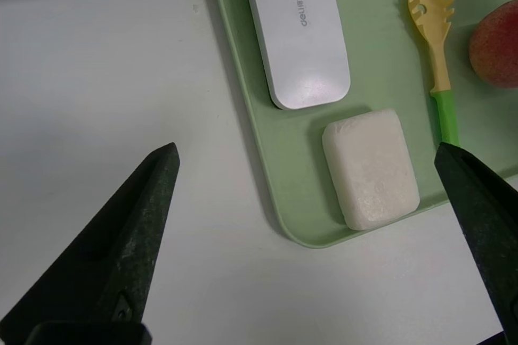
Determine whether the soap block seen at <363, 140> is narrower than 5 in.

yes

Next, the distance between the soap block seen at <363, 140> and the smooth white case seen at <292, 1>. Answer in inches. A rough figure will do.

4

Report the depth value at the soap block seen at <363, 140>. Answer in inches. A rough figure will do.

10

